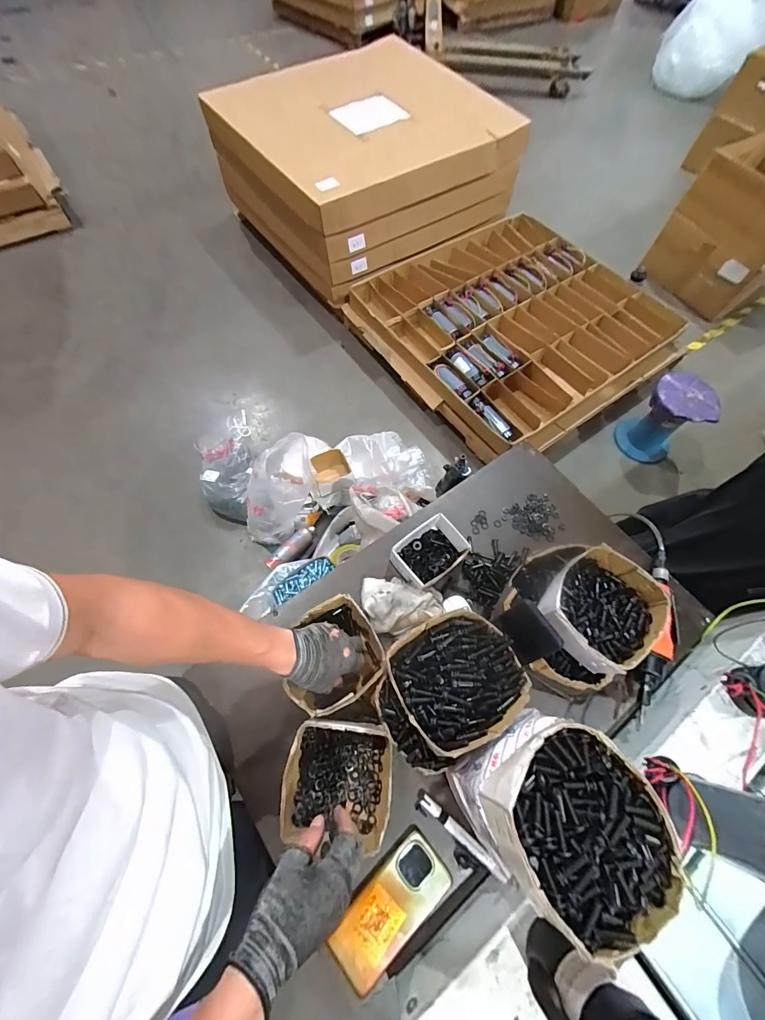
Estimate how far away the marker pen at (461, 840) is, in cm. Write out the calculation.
Edge pixels: (418, 797), (509, 881)
Physical size across the line of sight ≈ 17.2 cm
Apparent size = √((509 - 418)² + (881 - 797)²) = 124 px
Focal length ≈ 380 px
Depth = focal length · physical size / apparent size = 380 · 17.2 / 124 = 52.7 cm
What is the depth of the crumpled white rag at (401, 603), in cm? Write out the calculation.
Edge pixels: (361, 607), (442, 607)
Physical size across the line of sight ≈ 13.9 cm
Apparent size = 442 - 361 = 81 px
Depth = focal length · physical size / apparent size = 380 · 13.9 / 81 = 65.2 cm
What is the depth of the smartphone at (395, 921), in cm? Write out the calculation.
Edge pixels: (435, 851), (342, 970)
Physical size across the line of sight ≈ 19.8 cm
Apparent size = √((435 - 342)² + (970 - 851)²) = 151 px
Depth = focal length · physical size / apparent size = 380 · 19.8 / 151 = 49.8 cm
